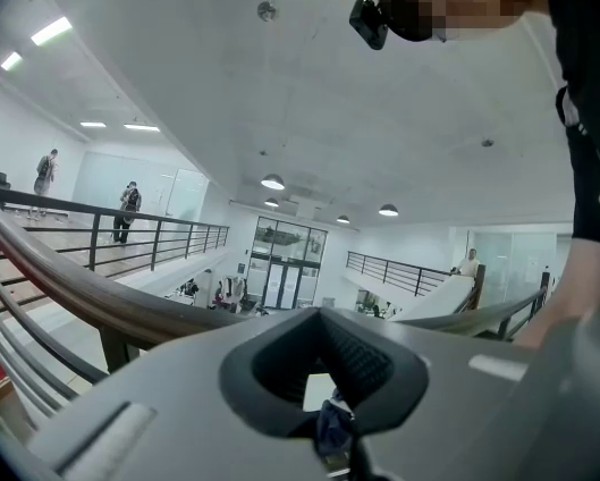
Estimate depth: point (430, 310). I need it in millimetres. 1998 millimetres
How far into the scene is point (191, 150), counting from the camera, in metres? 2.239 metres
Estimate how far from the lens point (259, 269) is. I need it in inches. 282.7 inches
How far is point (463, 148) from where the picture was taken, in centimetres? 202.6 centimetres
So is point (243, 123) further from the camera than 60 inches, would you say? yes
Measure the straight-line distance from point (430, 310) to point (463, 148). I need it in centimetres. 290.7 centimetres
